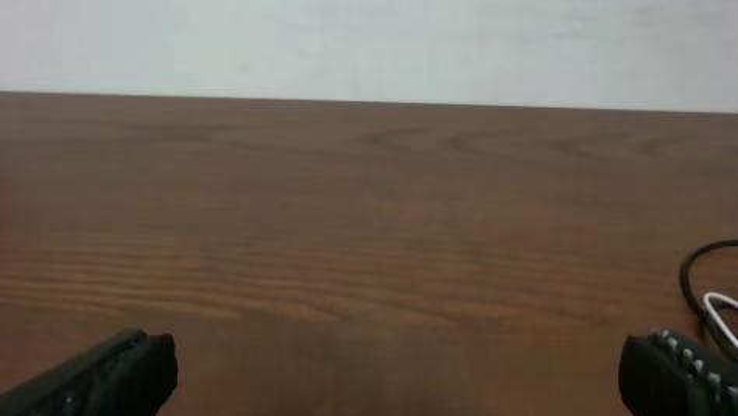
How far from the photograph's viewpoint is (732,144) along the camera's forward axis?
20.21 inches

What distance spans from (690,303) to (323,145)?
34.9 cm

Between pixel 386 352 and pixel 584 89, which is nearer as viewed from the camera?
pixel 386 352

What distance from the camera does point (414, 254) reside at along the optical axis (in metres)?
0.38

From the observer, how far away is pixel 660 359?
8.8 centimetres

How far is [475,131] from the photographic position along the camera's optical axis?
543 mm

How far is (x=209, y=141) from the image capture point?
0.53 m

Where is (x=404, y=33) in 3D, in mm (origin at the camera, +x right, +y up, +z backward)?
(41, 200, -568)

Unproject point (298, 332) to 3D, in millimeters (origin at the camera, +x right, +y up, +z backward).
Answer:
(-43, -77, -320)

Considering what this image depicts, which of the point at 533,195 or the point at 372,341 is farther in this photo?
the point at 533,195

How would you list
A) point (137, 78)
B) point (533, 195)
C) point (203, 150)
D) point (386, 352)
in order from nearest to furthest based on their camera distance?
point (386, 352)
point (533, 195)
point (203, 150)
point (137, 78)

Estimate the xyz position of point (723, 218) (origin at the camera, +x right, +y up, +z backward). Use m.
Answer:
(0.300, -0.010, -0.407)

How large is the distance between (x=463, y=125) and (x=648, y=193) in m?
0.20

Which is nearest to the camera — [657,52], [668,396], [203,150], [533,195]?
[668,396]

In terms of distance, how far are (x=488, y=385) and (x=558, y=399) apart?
0.04 metres

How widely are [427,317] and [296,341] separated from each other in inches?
3.27

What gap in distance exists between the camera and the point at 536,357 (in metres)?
0.30

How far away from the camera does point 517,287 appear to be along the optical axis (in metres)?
0.35

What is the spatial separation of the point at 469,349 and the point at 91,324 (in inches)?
9.25

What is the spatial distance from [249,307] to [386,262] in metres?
0.10

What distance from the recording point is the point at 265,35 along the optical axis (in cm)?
58.2

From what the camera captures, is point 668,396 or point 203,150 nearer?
point 668,396

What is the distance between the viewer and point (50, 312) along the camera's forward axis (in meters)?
0.34
